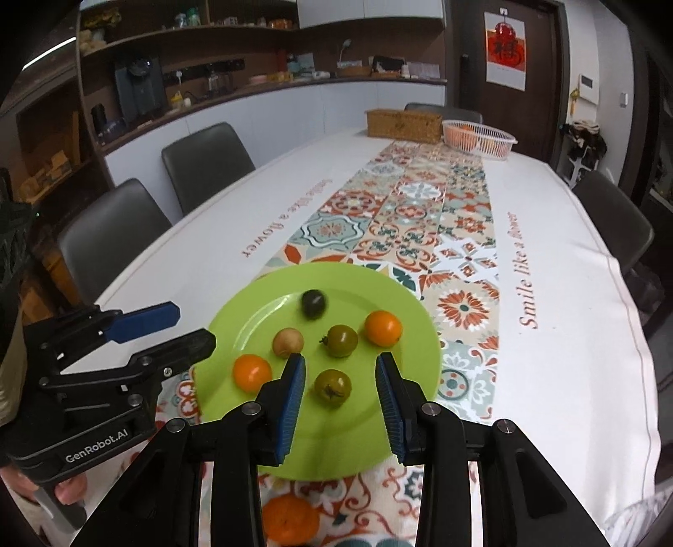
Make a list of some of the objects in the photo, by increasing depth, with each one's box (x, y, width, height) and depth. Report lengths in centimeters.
1. green plate: [195, 262, 245, 219], 16.3 cm
2. green tomato: [314, 369, 38, 38], 17.9 cm
3. orange tomato: [232, 354, 40, 40], 19.0 cm
4. orange tomato: [365, 311, 38, 37], 21.1 cm
5. green tomato: [321, 324, 38, 34], 21.1 cm
6. light brown round fruit: [272, 328, 32, 30], 21.2 cm
7. white plastic basket: [442, 120, 75, 40], 58.8 cm
8. brown wicker basket: [366, 109, 76, 34], 70.0 cm
9. dark gray chair: [162, 123, 93, 92], 82.0 cm
10. dark gray chair: [405, 103, 79, 21], 84.6 cm
11. brown wicker basket: [337, 66, 34, 11], 138.0 cm

